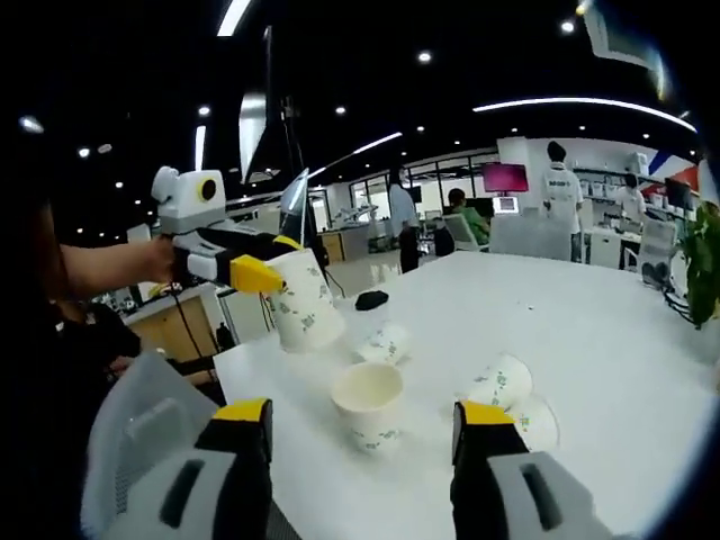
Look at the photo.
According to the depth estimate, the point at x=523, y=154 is 3.333m from the camera.
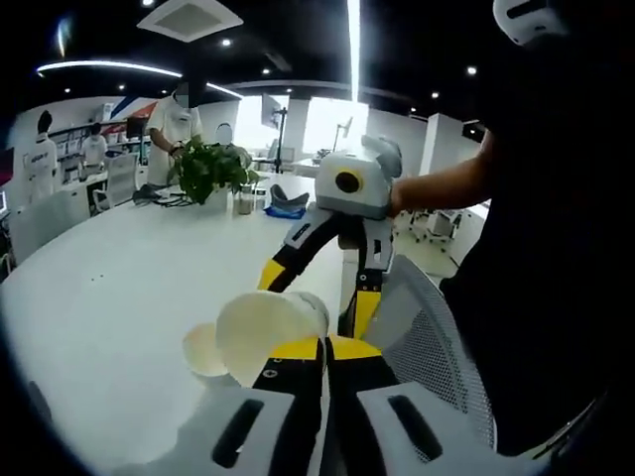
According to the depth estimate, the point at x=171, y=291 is 0.361m from the camera.
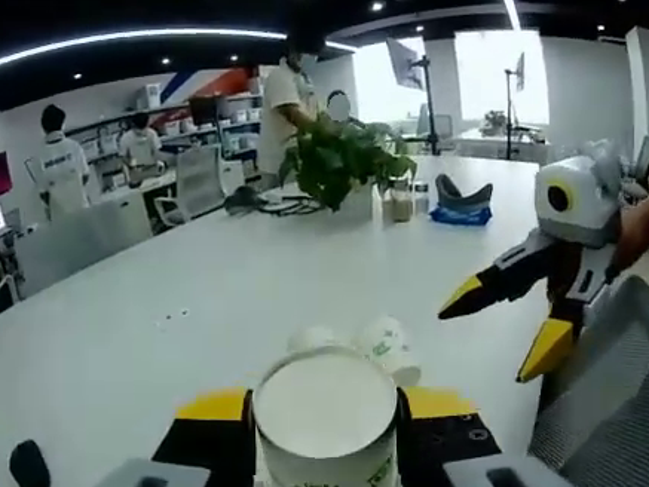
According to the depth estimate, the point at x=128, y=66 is 3.832m from the camera.
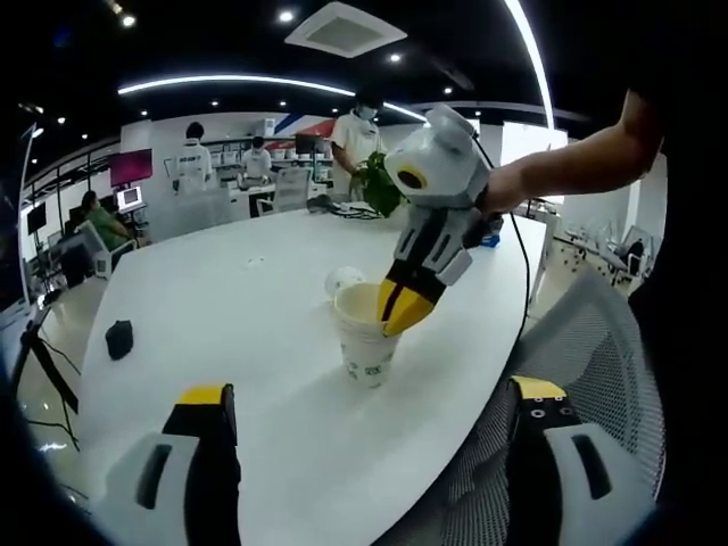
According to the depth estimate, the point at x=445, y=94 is 4.107m from the camera.
